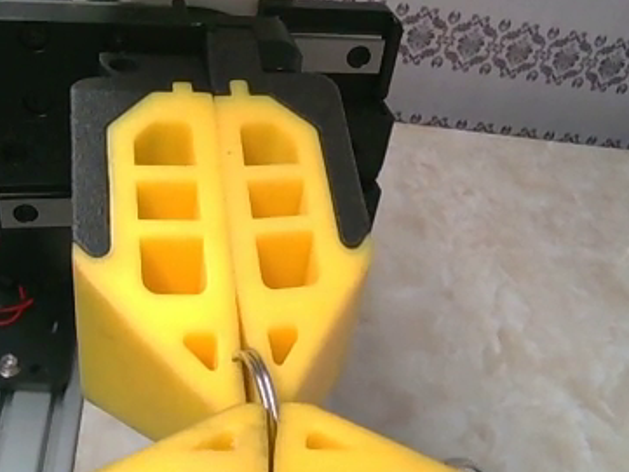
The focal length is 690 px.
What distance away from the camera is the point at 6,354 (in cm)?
42.0

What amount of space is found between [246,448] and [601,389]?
506 mm

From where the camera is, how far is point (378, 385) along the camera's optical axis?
48.1 centimetres

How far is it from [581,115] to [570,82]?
56 mm

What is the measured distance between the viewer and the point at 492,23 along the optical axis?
0.746 metres

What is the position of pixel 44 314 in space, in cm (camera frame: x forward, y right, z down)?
(44.8, -17.9, 5.2)

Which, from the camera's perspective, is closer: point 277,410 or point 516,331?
point 277,410

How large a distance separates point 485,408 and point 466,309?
90 mm

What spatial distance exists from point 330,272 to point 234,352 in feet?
0.070

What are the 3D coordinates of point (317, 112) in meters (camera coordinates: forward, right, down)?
(0.131, 0.001, -0.024)

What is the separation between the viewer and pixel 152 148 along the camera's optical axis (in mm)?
123

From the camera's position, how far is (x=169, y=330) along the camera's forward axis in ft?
0.336

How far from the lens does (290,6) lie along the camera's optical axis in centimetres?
15.4

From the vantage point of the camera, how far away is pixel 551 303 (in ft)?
1.911

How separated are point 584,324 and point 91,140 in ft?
1.743

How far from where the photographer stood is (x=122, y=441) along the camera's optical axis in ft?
1.330

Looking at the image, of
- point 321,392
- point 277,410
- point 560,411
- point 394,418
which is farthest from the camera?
point 560,411

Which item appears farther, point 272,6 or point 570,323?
point 570,323

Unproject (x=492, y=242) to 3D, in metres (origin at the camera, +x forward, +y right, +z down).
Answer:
(0.624, 0.157, 0.005)

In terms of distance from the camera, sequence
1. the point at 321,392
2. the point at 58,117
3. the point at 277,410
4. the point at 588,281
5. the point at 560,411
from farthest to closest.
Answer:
the point at 588,281
the point at 560,411
the point at 58,117
the point at 321,392
the point at 277,410

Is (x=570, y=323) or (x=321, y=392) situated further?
(x=570, y=323)

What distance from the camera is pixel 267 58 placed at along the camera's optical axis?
0.457 feet
